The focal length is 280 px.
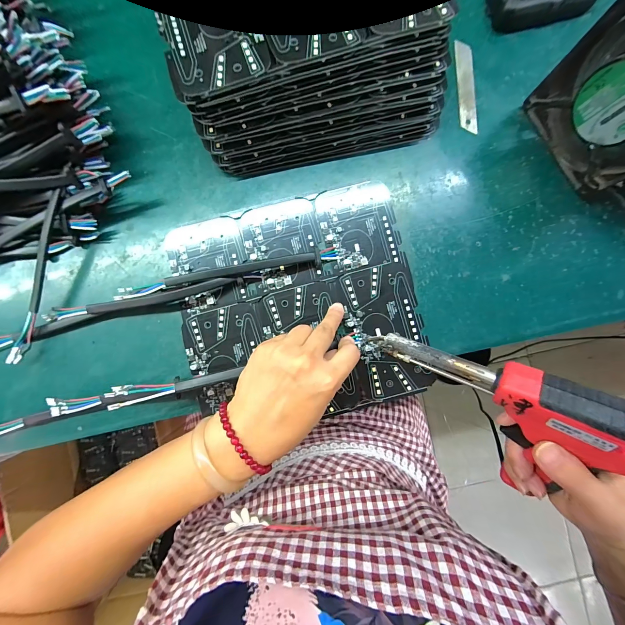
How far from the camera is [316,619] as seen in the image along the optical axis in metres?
0.156

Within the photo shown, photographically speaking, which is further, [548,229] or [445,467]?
[445,467]

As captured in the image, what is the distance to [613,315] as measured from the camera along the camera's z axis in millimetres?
281

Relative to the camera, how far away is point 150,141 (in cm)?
29.7

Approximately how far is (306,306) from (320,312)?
1.5 centimetres

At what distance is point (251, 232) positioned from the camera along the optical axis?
0.944 ft

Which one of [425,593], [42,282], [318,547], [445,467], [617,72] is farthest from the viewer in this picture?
[445,467]

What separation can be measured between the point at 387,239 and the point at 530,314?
164 millimetres

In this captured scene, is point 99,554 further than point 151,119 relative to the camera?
No

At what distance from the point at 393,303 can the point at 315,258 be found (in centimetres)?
9.1

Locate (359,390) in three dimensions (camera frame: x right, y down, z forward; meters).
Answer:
(0.047, 0.078, 0.280)

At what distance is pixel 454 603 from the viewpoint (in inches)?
6.40

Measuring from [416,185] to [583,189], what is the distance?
16.6cm

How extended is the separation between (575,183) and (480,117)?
11.8 centimetres

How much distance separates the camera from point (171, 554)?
21.8 cm

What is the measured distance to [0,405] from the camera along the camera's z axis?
10.92 inches

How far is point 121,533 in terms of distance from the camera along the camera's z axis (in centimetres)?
20.3

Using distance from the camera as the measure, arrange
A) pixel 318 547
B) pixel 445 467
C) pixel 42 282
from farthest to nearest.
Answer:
pixel 445 467, pixel 42 282, pixel 318 547

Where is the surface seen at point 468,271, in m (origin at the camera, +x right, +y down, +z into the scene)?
(0.160, -0.042, 0.286)

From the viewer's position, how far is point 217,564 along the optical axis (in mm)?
183

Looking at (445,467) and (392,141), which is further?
(445,467)

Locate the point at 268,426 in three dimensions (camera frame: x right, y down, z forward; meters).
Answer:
(-0.032, 0.083, 0.202)

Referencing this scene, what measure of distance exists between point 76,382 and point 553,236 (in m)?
0.506
